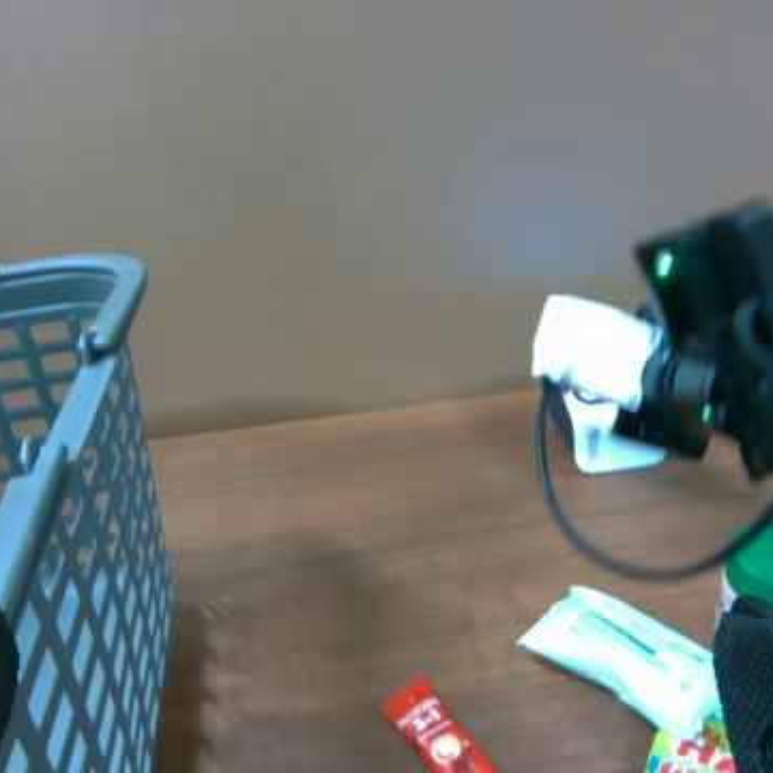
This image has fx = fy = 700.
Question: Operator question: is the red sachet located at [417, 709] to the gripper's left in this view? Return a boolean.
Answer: False

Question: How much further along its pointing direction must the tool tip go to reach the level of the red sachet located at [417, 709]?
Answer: About 9.4 inches

